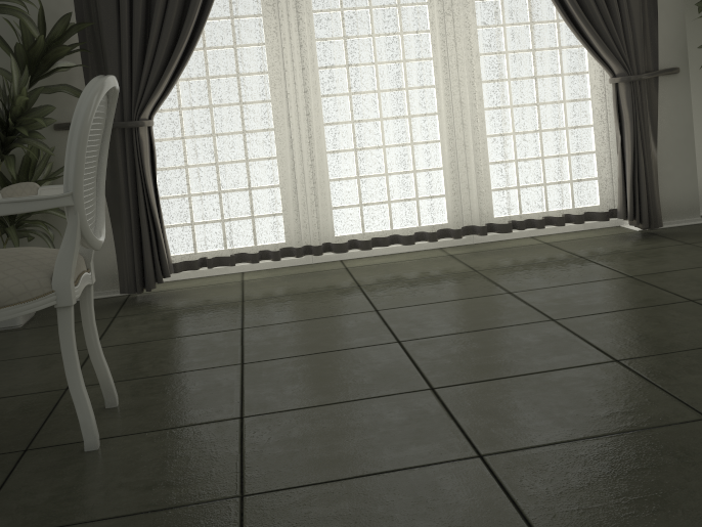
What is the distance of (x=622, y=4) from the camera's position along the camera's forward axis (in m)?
4.95

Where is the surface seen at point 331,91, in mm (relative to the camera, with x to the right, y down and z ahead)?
(-114, -961, 5012)

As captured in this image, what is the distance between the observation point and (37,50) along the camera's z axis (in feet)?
14.5

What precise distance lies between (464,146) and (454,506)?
3.44 metres

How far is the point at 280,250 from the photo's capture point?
5191 mm

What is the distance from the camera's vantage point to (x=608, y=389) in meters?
2.67

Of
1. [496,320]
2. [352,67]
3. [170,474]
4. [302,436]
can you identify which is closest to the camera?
[170,474]

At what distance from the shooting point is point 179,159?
5017mm

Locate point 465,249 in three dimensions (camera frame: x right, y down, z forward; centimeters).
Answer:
(69, -9, 544)

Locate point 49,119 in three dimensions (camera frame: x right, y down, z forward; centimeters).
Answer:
(-146, -70, 445)

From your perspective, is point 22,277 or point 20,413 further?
point 20,413

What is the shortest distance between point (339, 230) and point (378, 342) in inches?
67.2

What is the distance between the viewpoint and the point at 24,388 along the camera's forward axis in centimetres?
343

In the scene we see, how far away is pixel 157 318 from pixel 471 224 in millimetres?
1924

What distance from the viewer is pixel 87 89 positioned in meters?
2.57

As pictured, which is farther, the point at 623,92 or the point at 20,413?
the point at 623,92

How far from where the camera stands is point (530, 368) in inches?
116

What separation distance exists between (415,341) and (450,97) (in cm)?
208

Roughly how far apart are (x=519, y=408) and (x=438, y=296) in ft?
5.34

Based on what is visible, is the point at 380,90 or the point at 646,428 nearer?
the point at 646,428

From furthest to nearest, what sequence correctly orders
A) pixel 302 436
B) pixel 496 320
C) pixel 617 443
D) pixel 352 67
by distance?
pixel 352 67 > pixel 496 320 > pixel 302 436 > pixel 617 443

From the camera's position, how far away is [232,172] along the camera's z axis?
5.10 m

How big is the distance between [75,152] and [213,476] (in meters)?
0.94
